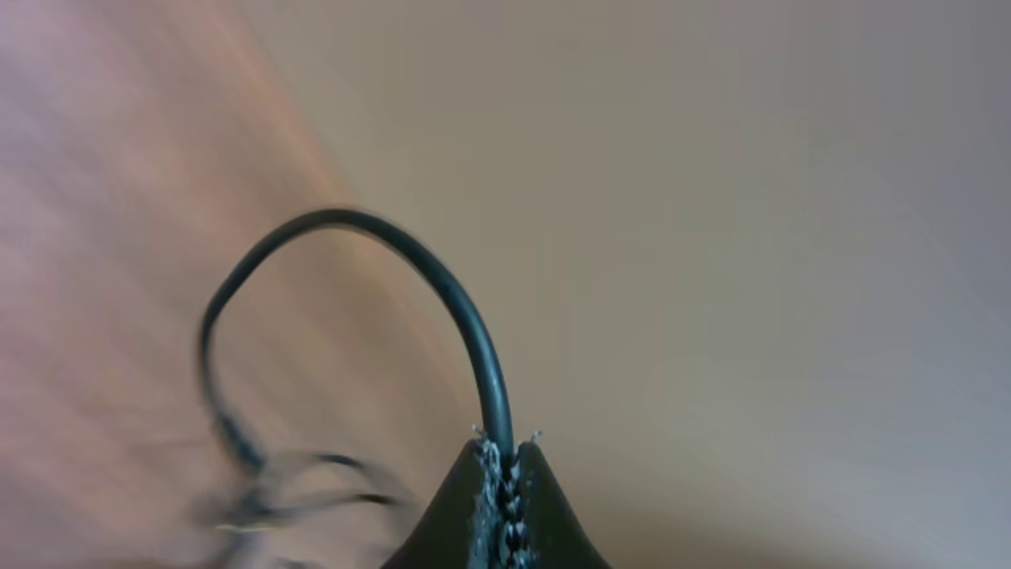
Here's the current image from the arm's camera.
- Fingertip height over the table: 0.401 m
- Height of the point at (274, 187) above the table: 0.000 m
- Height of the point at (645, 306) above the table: 0.324 m
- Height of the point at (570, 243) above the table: 0.269 m
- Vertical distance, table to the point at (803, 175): 0.490 m
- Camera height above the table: 0.451 m
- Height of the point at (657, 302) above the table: 0.337 m
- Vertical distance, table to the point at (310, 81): 0.079 m
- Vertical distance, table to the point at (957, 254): 0.599 m
